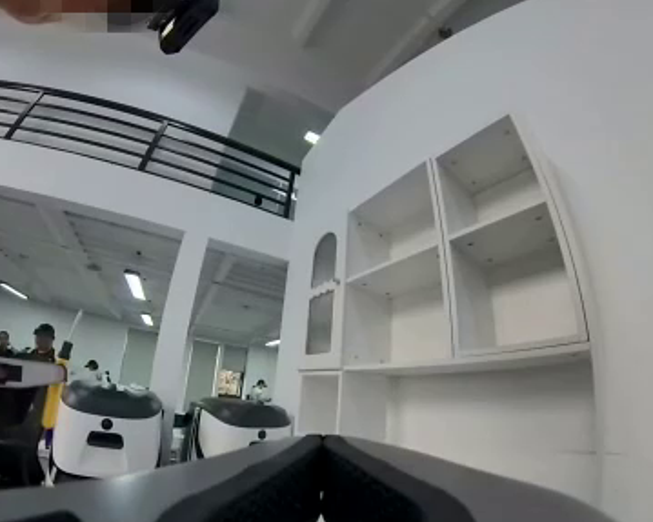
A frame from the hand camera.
Camera-to-point [122, 302] range?
1) 4.46 m
2) 17.46 m
3) 11.08 m
4) 7.03 m
1

Camera-to-point [180, 268] range?
1) 2.04 m
2) 5.71 m
3) 3.41 m
1

Camera-to-point [393, 130] range?
1) 2.57 m
2) 1.58 m
2

Camera-to-point [202, 79] range?
1) 5.69 m
2) 3.16 m
2

Camera-to-point [321, 211] range?
1) 3.98 m
2) 2.17 m
3) 1.19 m
4) 0.65 m
2

